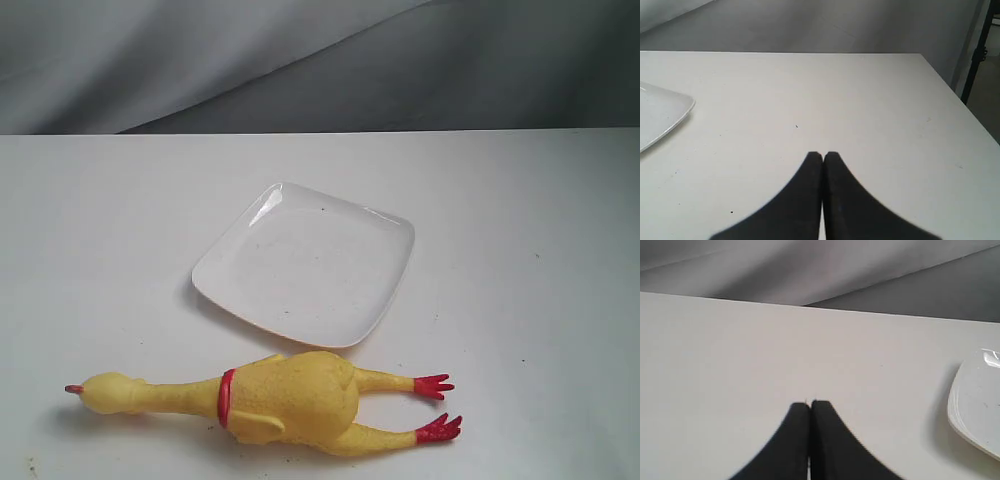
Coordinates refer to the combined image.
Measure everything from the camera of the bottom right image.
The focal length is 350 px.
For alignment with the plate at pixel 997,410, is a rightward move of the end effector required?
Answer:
Yes
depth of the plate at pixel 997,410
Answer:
Approximately 452 mm
